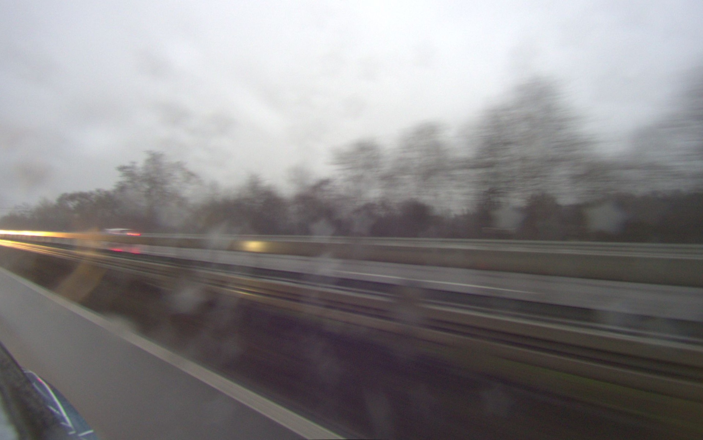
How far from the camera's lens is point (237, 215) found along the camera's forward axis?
3540 centimetres

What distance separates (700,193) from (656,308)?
693 inches

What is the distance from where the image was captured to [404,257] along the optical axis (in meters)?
3.64

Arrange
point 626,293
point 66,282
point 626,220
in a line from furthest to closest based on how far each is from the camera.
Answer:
1. point 626,220
2. point 66,282
3. point 626,293

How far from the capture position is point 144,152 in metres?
49.4

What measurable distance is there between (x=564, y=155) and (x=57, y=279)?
75.1 feet

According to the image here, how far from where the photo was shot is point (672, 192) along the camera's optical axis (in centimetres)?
1835

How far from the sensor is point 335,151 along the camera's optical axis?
2615cm

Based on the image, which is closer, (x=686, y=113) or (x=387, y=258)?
(x=387, y=258)

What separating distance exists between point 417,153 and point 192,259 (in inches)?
731

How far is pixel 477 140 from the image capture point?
22218mm

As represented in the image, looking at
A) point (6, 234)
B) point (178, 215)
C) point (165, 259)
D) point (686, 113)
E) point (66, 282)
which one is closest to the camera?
point (165, 259)

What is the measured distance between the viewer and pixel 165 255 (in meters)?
8.34

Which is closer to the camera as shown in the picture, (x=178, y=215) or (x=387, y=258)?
(x=387, y=258)

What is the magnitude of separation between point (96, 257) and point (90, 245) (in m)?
2.37

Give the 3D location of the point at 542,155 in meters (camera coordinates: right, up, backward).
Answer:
(12.07, 3.78, -22.50)

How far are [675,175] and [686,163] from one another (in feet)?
2.37

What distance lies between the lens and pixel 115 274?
35.8 feet

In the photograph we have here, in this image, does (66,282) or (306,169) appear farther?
(306,169)

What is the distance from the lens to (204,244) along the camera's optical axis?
33.1m

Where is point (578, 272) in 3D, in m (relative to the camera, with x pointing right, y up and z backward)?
(1.71, -0.38, -2.69)

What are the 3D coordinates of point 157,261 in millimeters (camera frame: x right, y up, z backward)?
(-4135, -904, -8035)

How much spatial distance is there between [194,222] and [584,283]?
1707 inches
